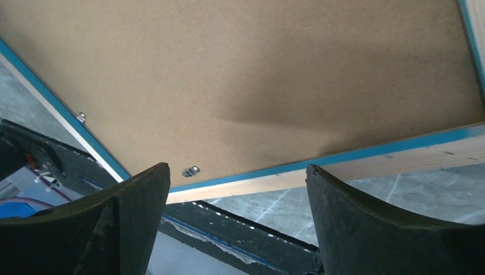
The board at column 233, row 87: how far in front of the fingers, along the direction the hand points?
1) 8.6 centimeters 2) 4.3 centimeters
2) 4.3 centimeters
how much left or right till im lined up with the board at column 233, row 87
Left by 0.3 centimeters.
